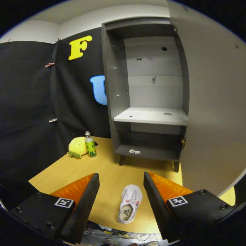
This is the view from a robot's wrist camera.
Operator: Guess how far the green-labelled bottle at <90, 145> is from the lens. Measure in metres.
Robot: 0.682 metres
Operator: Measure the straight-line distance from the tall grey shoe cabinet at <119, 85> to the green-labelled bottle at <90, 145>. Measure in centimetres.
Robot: 44.8 centimetres
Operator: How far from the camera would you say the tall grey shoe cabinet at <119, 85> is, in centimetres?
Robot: 53.2 centimetres
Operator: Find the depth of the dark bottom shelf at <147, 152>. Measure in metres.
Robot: 0.548 metres
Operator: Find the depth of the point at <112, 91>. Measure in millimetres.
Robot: 464 millimetres
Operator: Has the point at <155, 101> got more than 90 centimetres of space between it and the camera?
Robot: no
